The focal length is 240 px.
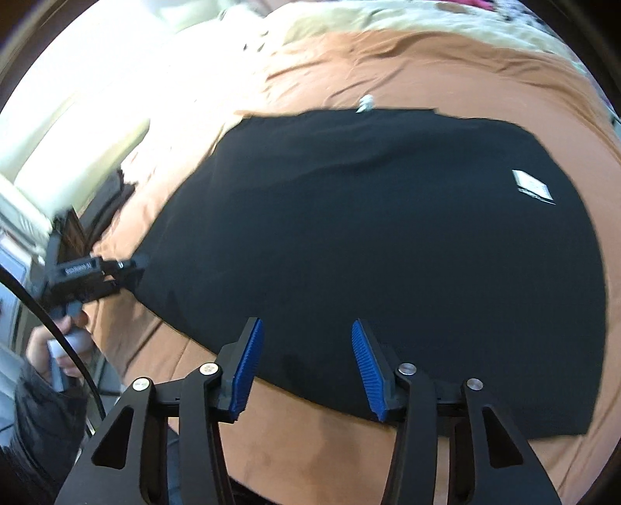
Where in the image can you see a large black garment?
[388, 241]

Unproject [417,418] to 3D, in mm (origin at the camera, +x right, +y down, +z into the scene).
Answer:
(30, 43, 52)

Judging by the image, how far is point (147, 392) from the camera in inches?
2.37

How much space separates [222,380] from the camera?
7.3 cm

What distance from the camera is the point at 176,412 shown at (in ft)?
0.201

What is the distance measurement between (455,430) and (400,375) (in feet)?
0.096

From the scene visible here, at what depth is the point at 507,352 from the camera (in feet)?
0.401

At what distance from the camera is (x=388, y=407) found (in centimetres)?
6.2

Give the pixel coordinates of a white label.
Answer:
(532, 185)

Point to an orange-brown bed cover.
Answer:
(427, 78)

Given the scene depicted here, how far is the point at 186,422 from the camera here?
51 millimetres

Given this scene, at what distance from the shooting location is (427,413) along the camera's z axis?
2.09 inches

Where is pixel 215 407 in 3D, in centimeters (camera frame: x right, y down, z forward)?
(-2.8, 4.6, 6.2)

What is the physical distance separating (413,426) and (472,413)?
0.022 m

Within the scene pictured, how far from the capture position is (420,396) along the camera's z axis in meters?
0.060
